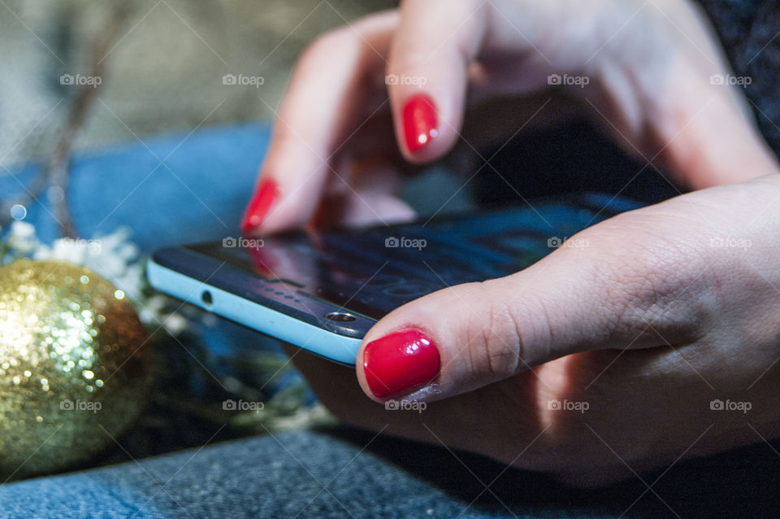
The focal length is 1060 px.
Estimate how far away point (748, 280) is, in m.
0.188
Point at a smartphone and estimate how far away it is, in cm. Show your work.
Position in the image: (366, 267)
Opposite edges: (155, 287), (639, 206)
Span in pixels = √((639 − 155)² + (287 − 206)²) = 491 px
Physical span ≈ 10.5 cm
Depth = focal length × physical span ÷ span in pixels = 1060 × 10.5 ÷ 491 = 22.7 cm
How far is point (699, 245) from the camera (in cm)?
18.1
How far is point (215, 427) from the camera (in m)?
0.249
